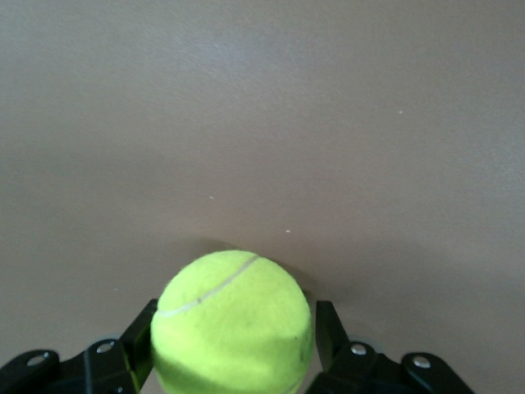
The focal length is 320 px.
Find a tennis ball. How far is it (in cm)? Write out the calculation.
Pixel: (232, 320)
Edge pixels: (152, 322), (311, 322)
Size in the image = 311 - 152 = 159 px
True size ≈ 6.5 cm
Depth = focal length * true size / size in the image = 320 * 6.5 / 159 = 13.1 cm
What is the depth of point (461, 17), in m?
0.14
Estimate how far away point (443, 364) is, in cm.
10.1
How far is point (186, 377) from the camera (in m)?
0.11
